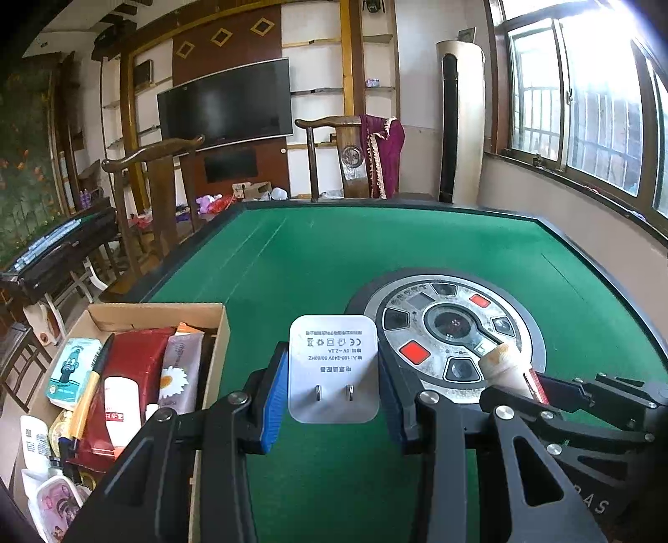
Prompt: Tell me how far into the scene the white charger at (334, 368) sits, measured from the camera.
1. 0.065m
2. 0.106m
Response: 2

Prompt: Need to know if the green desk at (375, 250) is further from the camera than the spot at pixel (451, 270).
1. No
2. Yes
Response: 2

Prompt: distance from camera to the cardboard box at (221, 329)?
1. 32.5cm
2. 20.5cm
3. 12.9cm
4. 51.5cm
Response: 2

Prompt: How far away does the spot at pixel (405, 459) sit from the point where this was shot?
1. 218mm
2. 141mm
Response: 2

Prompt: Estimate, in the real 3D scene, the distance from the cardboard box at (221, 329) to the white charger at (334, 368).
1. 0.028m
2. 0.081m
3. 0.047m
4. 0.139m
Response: 4

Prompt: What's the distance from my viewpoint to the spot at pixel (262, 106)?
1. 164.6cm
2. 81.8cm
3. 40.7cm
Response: 1

